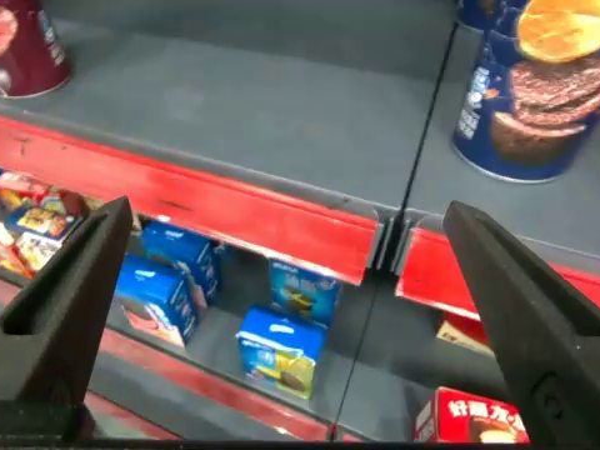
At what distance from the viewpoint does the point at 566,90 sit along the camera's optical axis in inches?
7.65

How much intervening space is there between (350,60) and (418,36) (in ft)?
0.221

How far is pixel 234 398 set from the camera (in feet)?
1.731

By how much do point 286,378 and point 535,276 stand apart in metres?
0.437

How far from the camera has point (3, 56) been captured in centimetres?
27.3

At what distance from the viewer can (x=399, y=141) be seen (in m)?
0.261

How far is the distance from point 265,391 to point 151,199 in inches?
13.43

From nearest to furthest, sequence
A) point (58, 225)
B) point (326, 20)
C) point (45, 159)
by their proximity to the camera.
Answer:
1. point (45, 159)
2. point (326, 20)
3. point (58, 225)

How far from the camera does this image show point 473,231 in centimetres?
11.1

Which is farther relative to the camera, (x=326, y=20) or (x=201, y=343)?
(x=201, y=343)

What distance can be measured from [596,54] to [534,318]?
0.150 meters

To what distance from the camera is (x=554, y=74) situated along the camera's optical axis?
0.191 m

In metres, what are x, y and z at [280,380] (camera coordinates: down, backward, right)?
(0.193, -0.504, -0.025)

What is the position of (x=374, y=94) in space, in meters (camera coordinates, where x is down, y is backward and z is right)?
(-0.093, -0.295, 0.052)

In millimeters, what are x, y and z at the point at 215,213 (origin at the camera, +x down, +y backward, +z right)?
(-7, -253, -53)

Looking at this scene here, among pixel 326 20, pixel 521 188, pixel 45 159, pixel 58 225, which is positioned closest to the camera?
pixel 521 188

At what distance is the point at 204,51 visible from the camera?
33.6 cm

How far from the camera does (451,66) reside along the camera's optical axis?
0.316 m

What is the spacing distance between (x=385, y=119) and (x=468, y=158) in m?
0.060

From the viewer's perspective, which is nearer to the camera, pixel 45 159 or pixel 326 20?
pixel 45 159

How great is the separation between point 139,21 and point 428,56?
0.263 metres

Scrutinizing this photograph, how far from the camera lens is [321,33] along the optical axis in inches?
13.83

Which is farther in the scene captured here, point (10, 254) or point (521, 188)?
point (10, 254)
